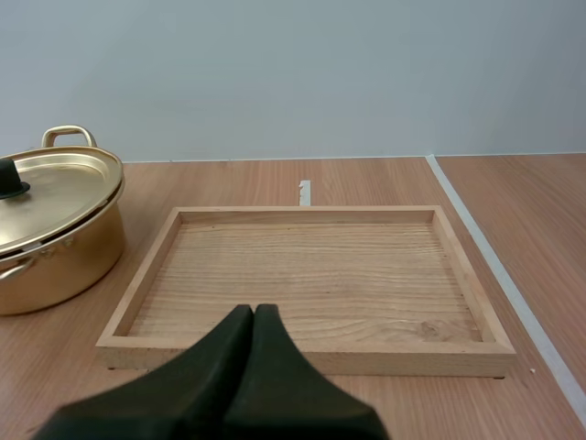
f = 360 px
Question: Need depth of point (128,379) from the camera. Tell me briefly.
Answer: Close to 9.0 inches.

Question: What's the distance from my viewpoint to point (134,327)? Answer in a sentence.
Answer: The depth is 10.0 inches.

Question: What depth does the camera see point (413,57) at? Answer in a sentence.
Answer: That's 15.5 inches.

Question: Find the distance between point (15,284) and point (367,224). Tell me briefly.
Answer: Estimated: 11.3 inches.

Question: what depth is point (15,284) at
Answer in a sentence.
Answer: Point (15,284) sits about 9.8 inches away.

